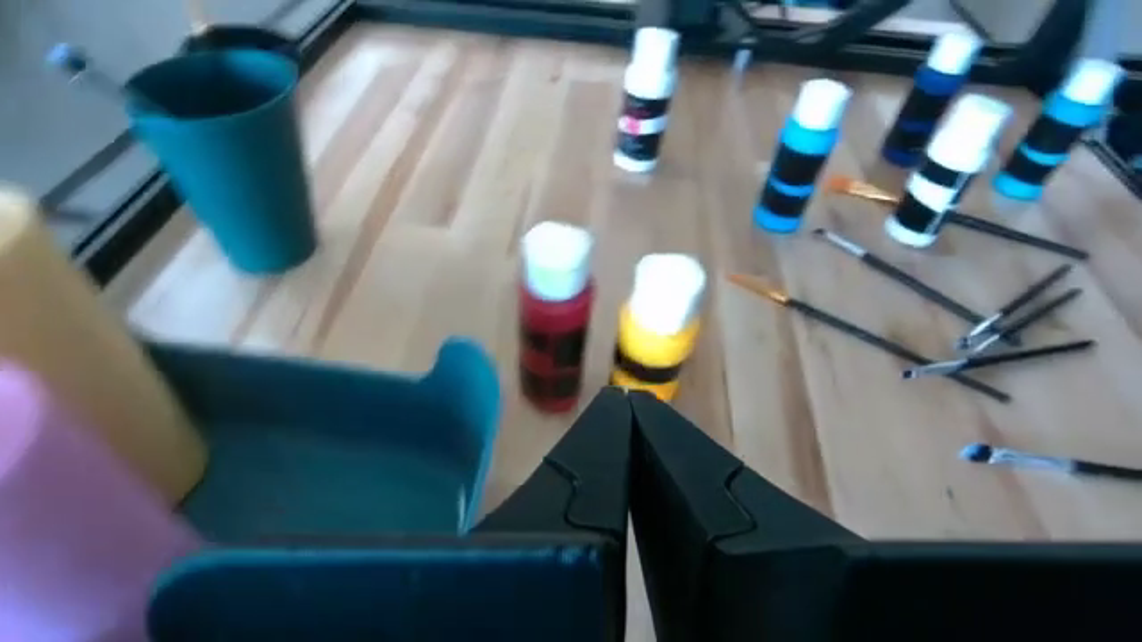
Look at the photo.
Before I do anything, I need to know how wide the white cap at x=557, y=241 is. 0.026 m
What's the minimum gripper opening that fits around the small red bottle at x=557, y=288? 0.030 m
